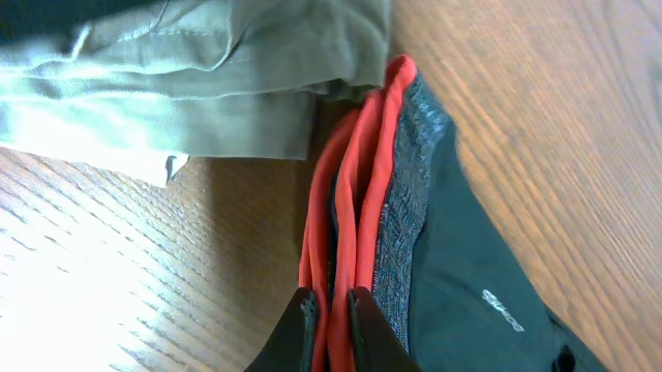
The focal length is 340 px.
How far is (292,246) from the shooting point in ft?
0.616

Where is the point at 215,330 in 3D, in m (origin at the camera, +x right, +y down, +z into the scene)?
(-0.061, 0.075, 0.174)

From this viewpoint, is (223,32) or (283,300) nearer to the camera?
(223,32)

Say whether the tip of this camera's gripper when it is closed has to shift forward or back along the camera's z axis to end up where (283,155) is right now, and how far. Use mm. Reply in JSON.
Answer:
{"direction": "forward", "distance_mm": 65}

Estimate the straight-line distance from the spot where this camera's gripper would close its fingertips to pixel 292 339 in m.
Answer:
0.033

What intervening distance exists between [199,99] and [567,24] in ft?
0.973

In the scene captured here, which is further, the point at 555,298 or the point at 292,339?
the point at 555,298

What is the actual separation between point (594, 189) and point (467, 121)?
15.9 centimetres

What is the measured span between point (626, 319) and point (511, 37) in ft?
0.977

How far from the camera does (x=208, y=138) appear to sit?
0.143 meters

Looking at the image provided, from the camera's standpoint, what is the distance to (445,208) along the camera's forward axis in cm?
23.2

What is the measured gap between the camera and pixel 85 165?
14.8 centimetres

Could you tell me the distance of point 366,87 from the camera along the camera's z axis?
0.174 m

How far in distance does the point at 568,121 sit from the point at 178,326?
0.320 metres

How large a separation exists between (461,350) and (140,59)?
265 mm

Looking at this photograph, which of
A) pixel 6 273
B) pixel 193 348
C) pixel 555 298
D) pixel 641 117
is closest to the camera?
pixel 6 273

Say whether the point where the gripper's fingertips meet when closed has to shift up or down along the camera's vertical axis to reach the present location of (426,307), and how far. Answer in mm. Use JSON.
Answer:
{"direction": "down", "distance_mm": 50}

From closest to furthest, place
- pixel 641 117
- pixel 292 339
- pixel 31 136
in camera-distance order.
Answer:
pixel 292 339 → pixel 31 136 → pixel 641 117

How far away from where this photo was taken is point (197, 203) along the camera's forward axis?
167mm

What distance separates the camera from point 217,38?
0.434 ft

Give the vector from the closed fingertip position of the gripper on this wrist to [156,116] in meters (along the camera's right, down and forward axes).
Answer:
(-0.068, -0.061, 0.035)

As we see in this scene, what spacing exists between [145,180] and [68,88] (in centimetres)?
4.6

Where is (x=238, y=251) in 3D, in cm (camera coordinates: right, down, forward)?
(-5.0, 3.4, 17.6)

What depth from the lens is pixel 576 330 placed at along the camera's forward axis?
0.296m

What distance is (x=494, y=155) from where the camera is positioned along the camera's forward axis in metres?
0.246

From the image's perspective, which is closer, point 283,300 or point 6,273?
point 6,273

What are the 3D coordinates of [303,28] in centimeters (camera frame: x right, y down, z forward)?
(-1.4, -7.3, 15.4)
